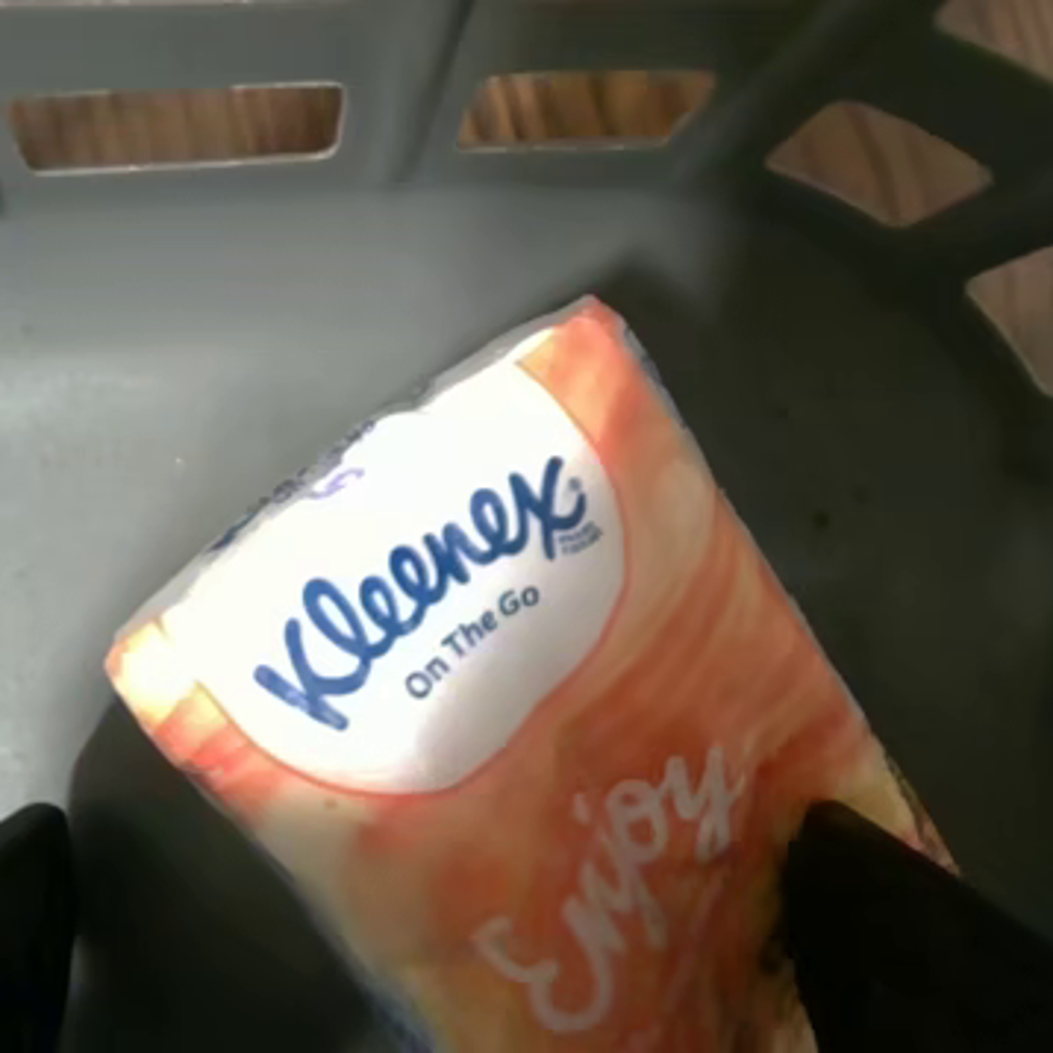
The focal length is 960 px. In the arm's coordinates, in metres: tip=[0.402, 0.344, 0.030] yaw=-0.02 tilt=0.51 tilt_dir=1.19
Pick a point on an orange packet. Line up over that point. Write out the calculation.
Orange packet: pixel (480, 675)
Going straight down, the gripper lands at: (411, 864)
Gap right in the picture ≈ 0.002 m
Gap up in the picture ≈ 0.021 m
Picture right, in the arm's axes = (cos(yaw), sin(yaw)) = (cos(-0.02), sin(-0.02)) = (1.000, -0.020)
Picture up, in the arm's axes = (-sin(yaw), cos(yaw)) = (0.020, 1.000)
Move = gap right × picture right + gap up × picture up = 0.002 × (1.000, -0.020) + 0.021 × (0.020, 1.000) = (0.002, 0.021) m
Goal = tip + move = (0.402, 0.344) + (0.002, 0.021) = (0.404, 0.365) m
Length of the move = √(0.002² + 0.021²) = 0.021 m
Lined up before moving (within 0.02 m)? 0.021 ≥ 0.02, so no
